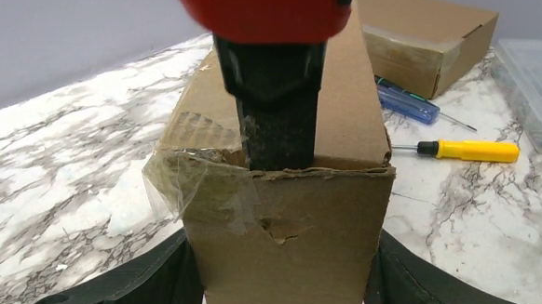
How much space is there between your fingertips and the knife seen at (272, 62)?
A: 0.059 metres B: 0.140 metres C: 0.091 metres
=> C
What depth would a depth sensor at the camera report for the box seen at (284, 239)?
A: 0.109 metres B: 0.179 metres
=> A
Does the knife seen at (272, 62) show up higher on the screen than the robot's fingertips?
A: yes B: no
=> A
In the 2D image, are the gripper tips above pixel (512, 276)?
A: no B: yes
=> B
